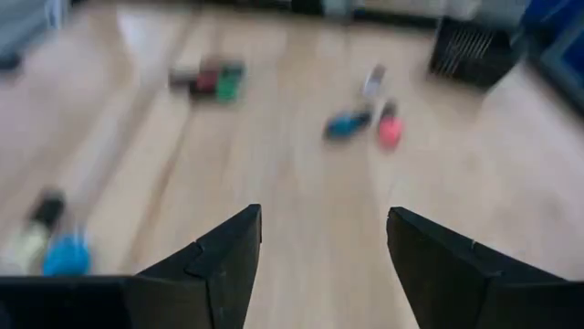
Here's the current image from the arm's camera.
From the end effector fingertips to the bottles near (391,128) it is 233 millimeters.
